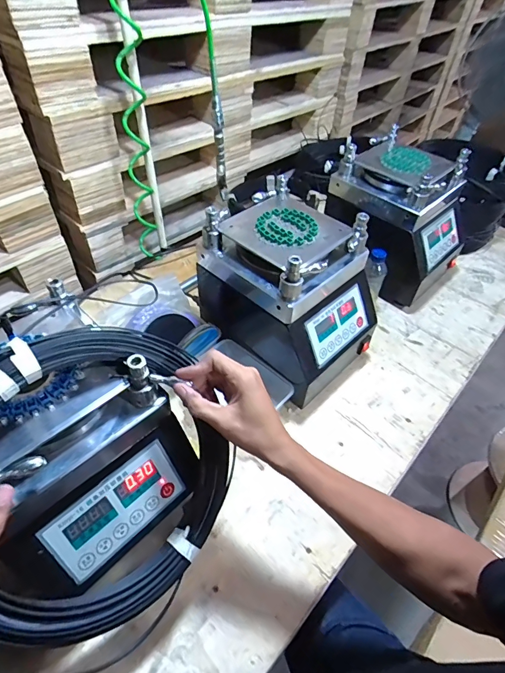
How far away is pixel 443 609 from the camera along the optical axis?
394 mm

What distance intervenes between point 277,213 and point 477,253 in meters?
0.739

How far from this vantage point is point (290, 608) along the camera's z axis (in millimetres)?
518

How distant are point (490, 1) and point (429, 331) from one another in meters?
1.831

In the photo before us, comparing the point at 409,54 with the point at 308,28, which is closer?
the point at 308,28

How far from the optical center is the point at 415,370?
31.92 inches

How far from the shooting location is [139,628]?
493 mm

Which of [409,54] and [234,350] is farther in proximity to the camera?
[409,54]

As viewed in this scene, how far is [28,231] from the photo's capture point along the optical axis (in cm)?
84.5

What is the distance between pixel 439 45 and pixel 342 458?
6.747ft

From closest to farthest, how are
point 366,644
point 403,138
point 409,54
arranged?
point 366,644 → point 409,54 → point 403,138

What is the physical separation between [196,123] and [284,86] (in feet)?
1.655

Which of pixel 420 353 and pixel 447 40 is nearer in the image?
pixel 420 353

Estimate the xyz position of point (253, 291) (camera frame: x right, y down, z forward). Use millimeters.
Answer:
(2, -72, 615)

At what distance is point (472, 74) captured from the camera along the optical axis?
64.87 inches

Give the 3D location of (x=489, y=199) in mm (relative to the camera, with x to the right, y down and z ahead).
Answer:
(618, -358, 1002)

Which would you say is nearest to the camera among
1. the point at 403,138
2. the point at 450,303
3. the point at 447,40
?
the point at 450,303

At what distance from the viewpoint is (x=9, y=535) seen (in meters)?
0.382

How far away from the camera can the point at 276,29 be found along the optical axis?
46.01 inches

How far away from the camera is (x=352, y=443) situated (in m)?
0.692

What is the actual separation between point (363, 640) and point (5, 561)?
48.3 cm

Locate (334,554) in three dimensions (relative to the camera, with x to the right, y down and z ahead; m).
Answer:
(0.121, 0.322, 0.568)

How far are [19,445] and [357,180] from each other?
0.805m
